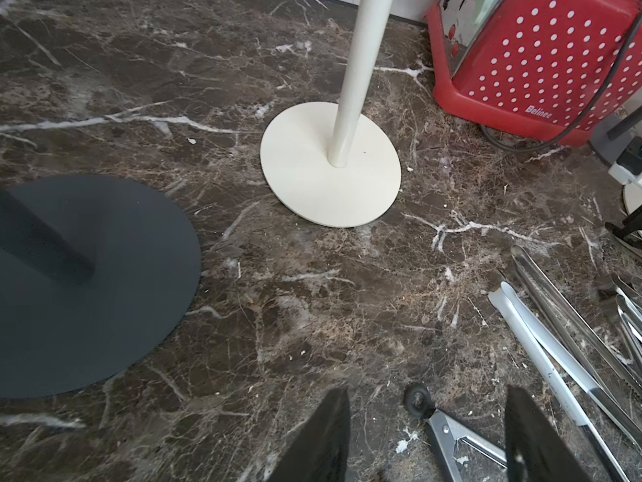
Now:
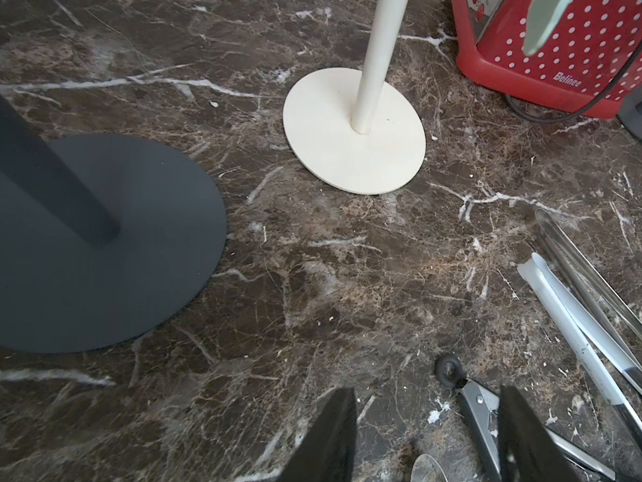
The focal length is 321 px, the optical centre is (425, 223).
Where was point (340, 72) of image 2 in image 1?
[318, 105]
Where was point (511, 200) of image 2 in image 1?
[483, 229]
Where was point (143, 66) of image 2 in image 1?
[121, 105]
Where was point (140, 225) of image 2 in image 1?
[114, 266]
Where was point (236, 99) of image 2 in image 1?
[214, 135]
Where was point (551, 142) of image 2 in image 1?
[524, 170]
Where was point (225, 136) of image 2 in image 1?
[202, 173]
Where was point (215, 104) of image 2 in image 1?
[192, 141]
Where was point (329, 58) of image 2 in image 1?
[308, 92]
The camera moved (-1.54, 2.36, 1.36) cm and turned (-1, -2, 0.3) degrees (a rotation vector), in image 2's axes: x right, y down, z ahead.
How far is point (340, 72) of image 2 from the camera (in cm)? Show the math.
Match in image 1: (318, 105)
Lens distortion: small, but non-square pixels can throw off triangulation
Estimated depth ≈ 33.4 cm
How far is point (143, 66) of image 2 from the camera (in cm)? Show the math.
Match in image 1: (121, 105)
Lens distortion: small, but non-square pixels can throw off triangulation
Estimated depth ≈ 26.1 cm
